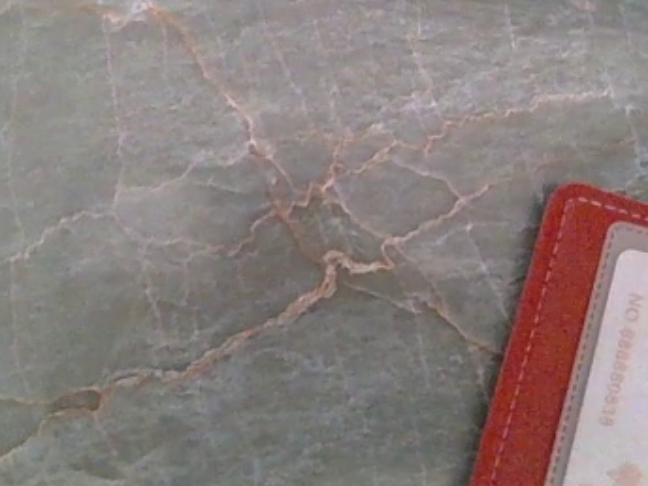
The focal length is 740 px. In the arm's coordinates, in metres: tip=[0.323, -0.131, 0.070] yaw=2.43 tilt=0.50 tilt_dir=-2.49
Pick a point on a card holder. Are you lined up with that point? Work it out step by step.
Card holder: at (596, 228)
Spot straight below the gripper: (300, 360)
Offset right in the image ≈ 0.062 m
Offset up in the image ≈ 0.026 m
Image right, in the arm's axes = (cos(yaw), sin(yaw)) = (cos(2.43), sin(2.43)) = (-0.757, 0.653)
Image up, in the arm's axes = (-sin(yaw), cos(yaw)) = (-0.653, -0.757)
Move = offset right · image right + offset up · image up = 0.062 · (-0.757, 0.653) + 0.026 · (-0.653, -0.757) = (-0.064, 0.021) m
New position = tip + move = (0.323, -0.131) + (-0.064, 0.021) = (0.259, -0.110) m
Length of the move = √((-0.064)² + 0.021²) = 0.067 m
Lined up (within 0.02 m)? 0.067 ≥ 0.02, so no
